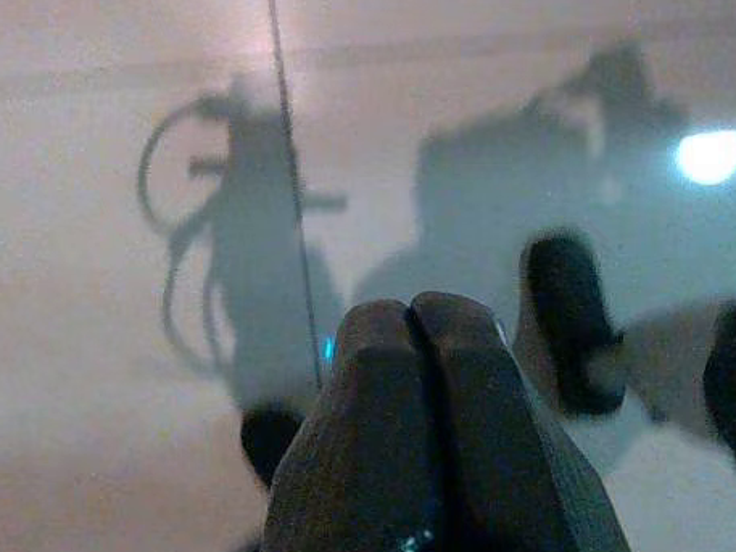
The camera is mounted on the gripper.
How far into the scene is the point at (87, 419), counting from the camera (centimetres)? 61.8 centimetres.
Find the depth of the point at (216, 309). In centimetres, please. 62.4 centimetres.
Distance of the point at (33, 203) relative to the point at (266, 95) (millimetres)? 238 millimetres.
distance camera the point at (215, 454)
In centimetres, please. 63.6 centimetres.
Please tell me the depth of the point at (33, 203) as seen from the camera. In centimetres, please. 59.8 centimetres.
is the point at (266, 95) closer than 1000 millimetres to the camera Yes.
